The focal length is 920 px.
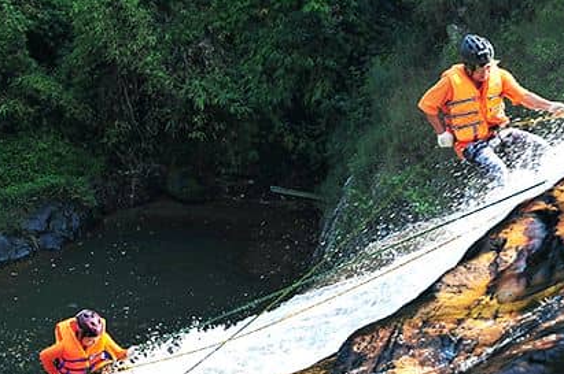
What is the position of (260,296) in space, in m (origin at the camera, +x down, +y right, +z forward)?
(1.83, -0.38, 15.37)

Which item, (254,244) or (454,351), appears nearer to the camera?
(454,351)

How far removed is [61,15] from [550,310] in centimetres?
1643

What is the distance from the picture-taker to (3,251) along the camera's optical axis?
58.6 ft

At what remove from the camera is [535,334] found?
5.68 meters

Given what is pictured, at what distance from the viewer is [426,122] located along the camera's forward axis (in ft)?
50.6

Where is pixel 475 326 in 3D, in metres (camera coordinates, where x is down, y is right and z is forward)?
(1.02, 1.41, 6.83)

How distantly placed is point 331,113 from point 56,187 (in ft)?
19.2

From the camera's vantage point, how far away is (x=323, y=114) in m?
18.5

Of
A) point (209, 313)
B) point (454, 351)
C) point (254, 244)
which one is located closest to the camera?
point (454, 351)

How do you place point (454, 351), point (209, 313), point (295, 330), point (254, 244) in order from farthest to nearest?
point (254, 244) → point (209, 313) → point (295, 330) → point (454, 351)

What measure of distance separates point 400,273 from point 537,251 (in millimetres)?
3171

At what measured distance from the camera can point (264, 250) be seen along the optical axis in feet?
57.2

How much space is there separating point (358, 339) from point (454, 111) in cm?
266

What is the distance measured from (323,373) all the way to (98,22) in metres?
12.7

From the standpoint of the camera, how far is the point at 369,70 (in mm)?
17597

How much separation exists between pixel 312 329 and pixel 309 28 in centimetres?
918

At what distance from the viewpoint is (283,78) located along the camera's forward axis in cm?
1839

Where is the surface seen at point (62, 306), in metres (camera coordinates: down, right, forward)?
(2.05, -3.77, 15.60)

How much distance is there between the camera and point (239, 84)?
62.3 feet

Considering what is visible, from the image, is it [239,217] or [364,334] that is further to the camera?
[239,217]

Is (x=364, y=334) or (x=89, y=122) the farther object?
(x=89, y=122)

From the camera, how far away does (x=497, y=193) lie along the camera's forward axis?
11997 millimetres
